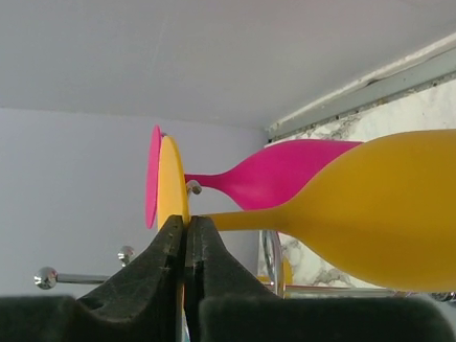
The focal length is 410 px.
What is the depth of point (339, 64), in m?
0.45
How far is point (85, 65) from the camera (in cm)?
49.4
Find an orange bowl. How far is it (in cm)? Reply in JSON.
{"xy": [415, 207], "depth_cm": 16.6}
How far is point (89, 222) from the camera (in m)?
0.75
